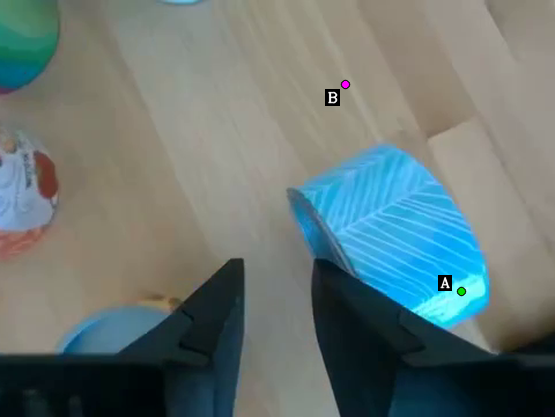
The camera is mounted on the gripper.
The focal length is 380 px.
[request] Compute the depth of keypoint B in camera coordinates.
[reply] 167 millimetres
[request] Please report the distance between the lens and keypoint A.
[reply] 100 millimetres
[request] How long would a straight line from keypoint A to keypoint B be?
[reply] 102 millimetres
